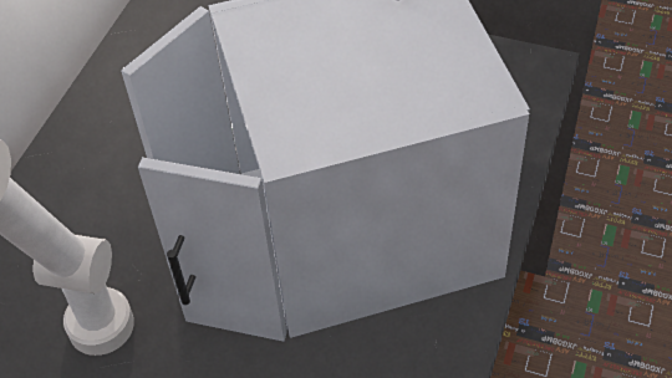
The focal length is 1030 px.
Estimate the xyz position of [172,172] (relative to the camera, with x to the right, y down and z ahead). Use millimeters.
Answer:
(-173, -18, 1088)

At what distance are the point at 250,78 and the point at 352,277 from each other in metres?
0.28

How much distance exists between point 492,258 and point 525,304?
39.84 inches

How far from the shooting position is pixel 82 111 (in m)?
1.59

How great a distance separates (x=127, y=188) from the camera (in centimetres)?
149.6

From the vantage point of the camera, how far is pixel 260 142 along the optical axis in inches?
43.60

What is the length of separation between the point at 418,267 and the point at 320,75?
0.29m

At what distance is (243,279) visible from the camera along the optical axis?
48.36 inches

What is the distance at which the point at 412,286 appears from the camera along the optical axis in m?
1.32

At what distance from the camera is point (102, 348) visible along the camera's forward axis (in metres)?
1.32

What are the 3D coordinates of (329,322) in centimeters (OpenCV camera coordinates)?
(-0.9, 17.2, 133.4)

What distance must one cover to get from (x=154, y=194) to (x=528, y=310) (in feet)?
4.41

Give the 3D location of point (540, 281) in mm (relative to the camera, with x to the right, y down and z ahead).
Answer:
(463, 209, 2333)

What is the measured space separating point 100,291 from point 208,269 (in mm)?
145

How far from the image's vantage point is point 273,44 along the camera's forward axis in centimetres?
119.8

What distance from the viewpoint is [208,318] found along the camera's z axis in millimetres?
1332

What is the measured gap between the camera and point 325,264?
122.6 cm
